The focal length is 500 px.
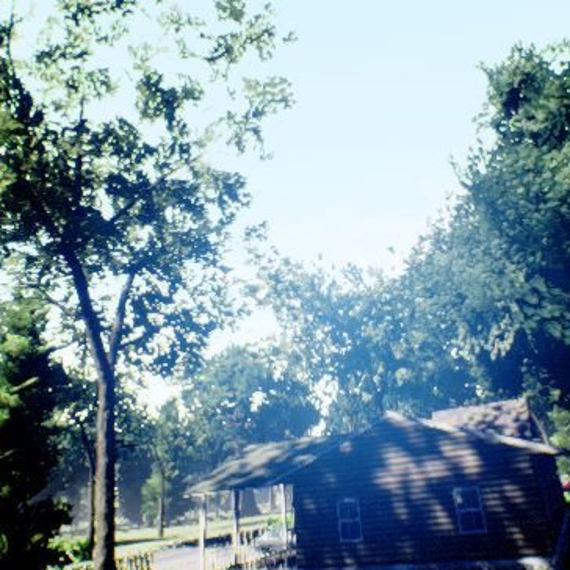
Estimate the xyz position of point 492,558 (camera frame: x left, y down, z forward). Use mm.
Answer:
(-7668, 9935, 18078)

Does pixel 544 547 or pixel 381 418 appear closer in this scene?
pixel 544 547

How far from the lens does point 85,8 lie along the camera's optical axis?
16.0 meters

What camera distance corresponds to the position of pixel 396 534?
20045mm

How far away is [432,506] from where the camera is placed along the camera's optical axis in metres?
19.6

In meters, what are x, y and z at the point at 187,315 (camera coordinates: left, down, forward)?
(4.56, 1.41, 25.12)

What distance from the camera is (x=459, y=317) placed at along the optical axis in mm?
24826

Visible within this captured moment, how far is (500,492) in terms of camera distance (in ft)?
60.8

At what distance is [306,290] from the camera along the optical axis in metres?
43.9

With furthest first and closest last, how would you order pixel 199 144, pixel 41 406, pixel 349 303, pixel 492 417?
1. pixel 492 417
2. pixel 349 303
3. pixel 41 406
4. pixel 199 144

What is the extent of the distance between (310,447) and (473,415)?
3948cm

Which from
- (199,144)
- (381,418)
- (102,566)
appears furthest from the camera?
(381,418)

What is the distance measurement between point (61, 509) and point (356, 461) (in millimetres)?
16099

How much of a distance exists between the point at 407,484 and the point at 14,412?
20676 mm

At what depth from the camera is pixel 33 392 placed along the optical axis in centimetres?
2806

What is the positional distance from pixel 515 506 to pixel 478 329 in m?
9.61

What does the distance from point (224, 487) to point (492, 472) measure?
12075 millimetres

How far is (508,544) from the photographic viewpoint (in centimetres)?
1794

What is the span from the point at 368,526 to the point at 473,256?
1439 centimetres

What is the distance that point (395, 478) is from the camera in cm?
2067

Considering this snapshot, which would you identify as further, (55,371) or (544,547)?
(55,371)

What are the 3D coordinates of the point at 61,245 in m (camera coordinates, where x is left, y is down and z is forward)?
(8.04, -1.53, 19.41)
